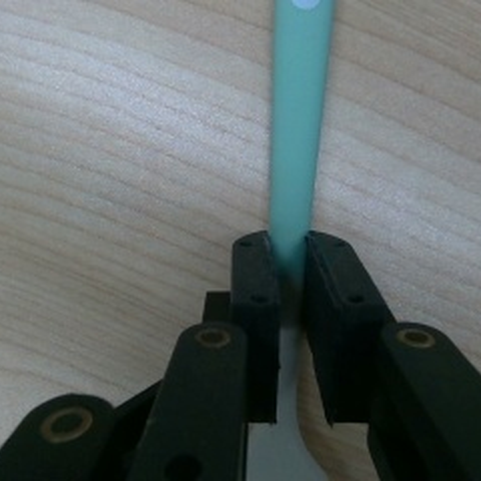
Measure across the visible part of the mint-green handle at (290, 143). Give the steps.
Real span ~ 1.1 cm
Edges: (271, 143), (317, 145)
Span in the image = sqrt((317 - 271)**2 + (145 - 143)**2) = 46 px
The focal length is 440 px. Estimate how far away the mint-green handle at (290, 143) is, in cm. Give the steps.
Distance from the camera = focal length * real span / span in the image = 440 * 1.1 / 46 = 10.5 cm
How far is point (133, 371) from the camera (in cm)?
11.2
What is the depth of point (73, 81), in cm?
11.0
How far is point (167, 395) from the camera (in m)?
0.057
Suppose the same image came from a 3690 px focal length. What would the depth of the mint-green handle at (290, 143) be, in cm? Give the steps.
Distance from the camera = focal length * real span / span in the image = 3690 * 1.1 / 46 = 88.2 cm
